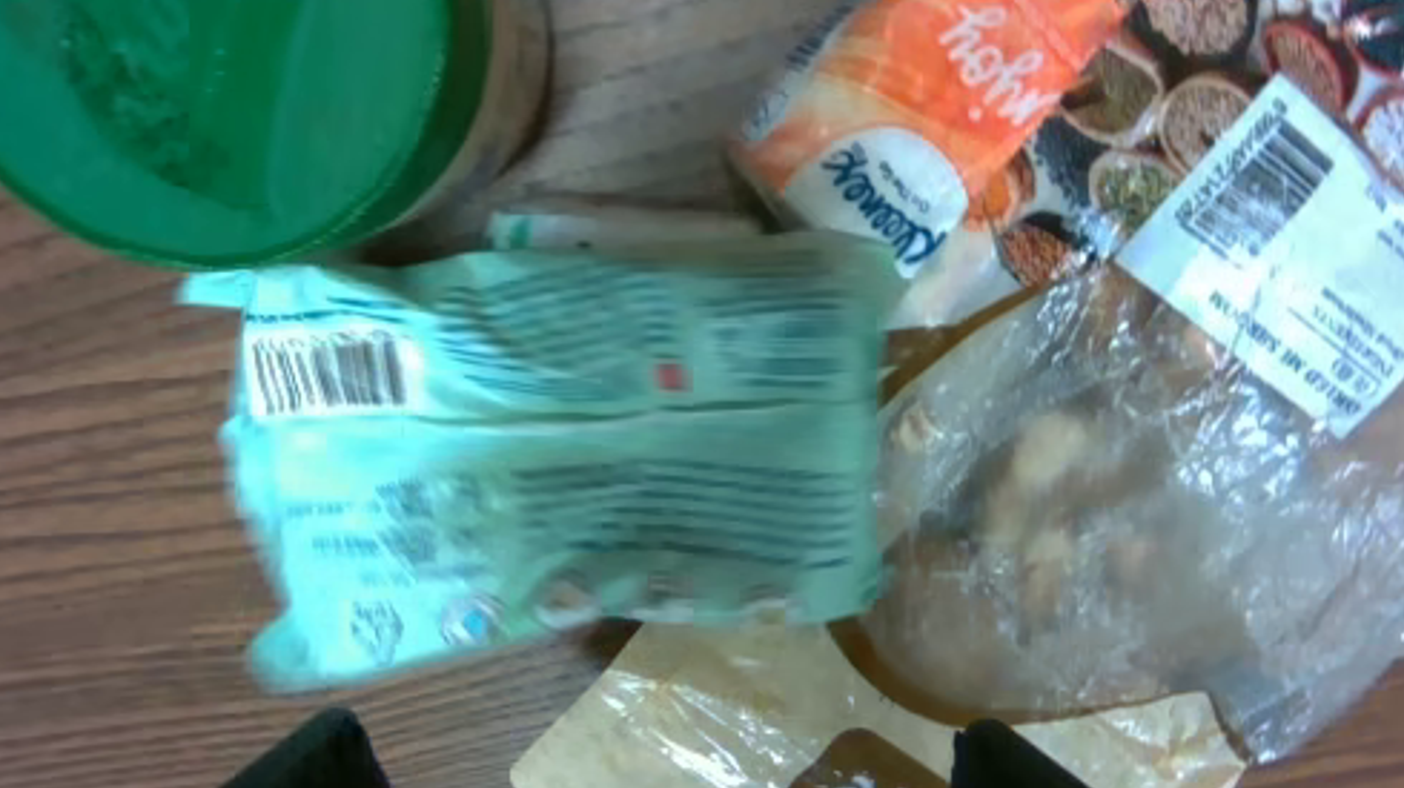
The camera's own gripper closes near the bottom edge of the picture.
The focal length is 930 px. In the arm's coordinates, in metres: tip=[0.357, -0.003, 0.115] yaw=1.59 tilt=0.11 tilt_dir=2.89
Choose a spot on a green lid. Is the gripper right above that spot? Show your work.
Green lid: at (199, 70)
Going straight down, the gripper lands at: (675, 522)
Gap right in the image ≈ -0.057 m
Gap up in the image ≈ 0.068 m
Image right, in the arm's axes = (cos(yaw), sin(yaw)) = (cos(1.59), sin(1.59)) = (-0.019, 1.000)
Image up, in the arm's axes = (-sin(yaw), cos(yaw)) = (-1.000, -0.019)
Move = gap right * image right + gap up * image up = -0.057 * (-0.019, 1.000) + 0.068 * (-1.000, -0.019) = (-0.067, -0.058) m
Target = tip + move = (0.357, -0.003) + (-0.067, -0.058) = (0.290, -0.061) m
Length of the move = sqrt((-0.067)^2 + (-0.058)^2) = 0.089 m
Lined up (within 0.02 m)? 0.089 >= 0.02, so no
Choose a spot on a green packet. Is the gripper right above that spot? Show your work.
Green packet: at (551, 436)
Going straight down, the gripper lands at: (675, 522)
Gap right in the image ≈ -0.020 m
Gap up in the image ≈ 0.013 m
Image right, in the arm's axes = (cos(yaw), sin(yaw)) = (cos(1.59), sin(1.59)) = (-0.019, 1.000)
Image up, in the arm's axes = (-sin(yaw), cos(yaw)) = (-1.000, -0.019)
Move = gap right * image right + gap up * image up = -0.020 * (-0.019, 1.000) + 0.013 * (-1.000, -0.019) = (-0.013, -0.020) m
Target = tip + move = (0.357, -0.003) + (-0.013, -0.020) = (0.344, -0.023) m
Length of the move = sqrt((-0.013)^2 + (-0.020)^2) = 0.024 m
Lined up (within 0.02 m)? 0.024 >= 0.02, so no
